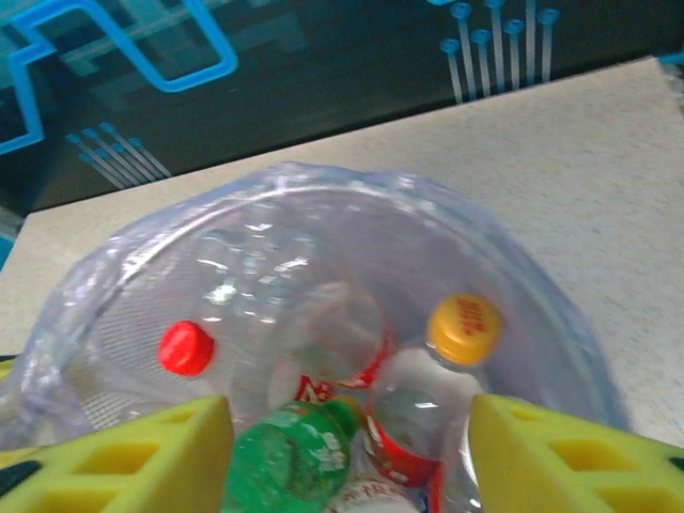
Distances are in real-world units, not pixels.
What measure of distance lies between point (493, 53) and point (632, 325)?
0.35 m

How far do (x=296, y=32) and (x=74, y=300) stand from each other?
423 mm

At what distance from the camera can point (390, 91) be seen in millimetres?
567

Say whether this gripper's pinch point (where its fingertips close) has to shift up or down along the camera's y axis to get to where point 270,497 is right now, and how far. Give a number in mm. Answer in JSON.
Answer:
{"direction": "down", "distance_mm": 69}

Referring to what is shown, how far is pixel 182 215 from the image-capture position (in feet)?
0.74

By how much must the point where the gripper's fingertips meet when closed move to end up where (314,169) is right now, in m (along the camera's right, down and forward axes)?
(-0.016, -0.082, 0.126)

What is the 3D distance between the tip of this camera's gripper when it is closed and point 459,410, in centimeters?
12.8

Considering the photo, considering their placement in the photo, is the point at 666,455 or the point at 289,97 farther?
the point at 289,97

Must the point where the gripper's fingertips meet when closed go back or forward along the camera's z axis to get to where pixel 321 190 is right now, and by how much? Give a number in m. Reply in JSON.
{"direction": "forward", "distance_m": 0.120}

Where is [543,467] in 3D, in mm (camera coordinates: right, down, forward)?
(29, 30, 61)

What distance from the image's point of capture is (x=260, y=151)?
2.217 feet

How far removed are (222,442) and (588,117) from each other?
0.55 metres

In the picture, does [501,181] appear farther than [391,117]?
No

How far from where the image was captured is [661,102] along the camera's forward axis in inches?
18.32

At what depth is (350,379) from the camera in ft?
0.86

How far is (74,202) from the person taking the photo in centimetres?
81.6

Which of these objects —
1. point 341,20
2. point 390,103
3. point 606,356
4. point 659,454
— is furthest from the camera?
point 390,103

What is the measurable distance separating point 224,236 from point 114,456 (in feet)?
0.56

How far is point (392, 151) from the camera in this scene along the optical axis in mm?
576

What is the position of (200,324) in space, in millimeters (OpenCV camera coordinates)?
(-84, 37, 245)

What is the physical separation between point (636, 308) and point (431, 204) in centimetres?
31.0

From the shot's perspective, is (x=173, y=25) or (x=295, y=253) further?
(x=173, y=25)

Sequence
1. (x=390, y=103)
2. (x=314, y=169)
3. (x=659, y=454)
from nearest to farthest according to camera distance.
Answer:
(x=659, y=454)
(x=314, y=169)
(x=390, y=103)

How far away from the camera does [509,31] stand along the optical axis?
0.49m

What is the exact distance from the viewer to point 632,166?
443 millimetres

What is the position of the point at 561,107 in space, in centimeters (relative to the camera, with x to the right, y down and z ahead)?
(26.8, -18.9, 51.0)

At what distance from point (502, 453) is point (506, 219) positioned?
1.417ft
